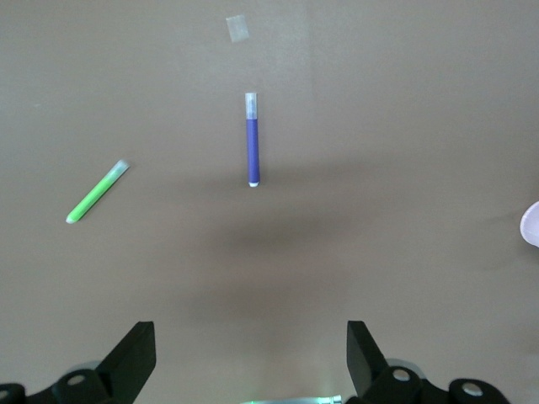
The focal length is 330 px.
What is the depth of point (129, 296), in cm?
54.7
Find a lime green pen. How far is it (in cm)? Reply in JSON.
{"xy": [120, 167], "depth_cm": 48.1}
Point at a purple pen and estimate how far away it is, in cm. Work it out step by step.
Location: (251, 118)
Edges: (250, 92), (254, 186)
Apparent size = sqrt((254 - 250)^2 + (186 - 92)^2) = 94 px
Actual size ≈ 13.1 cm
Depth = focal length * actual size / apparent size = 330 * 13.1 / 94 = 46.0 cm
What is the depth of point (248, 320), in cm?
55.8
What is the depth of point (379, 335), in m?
0.564
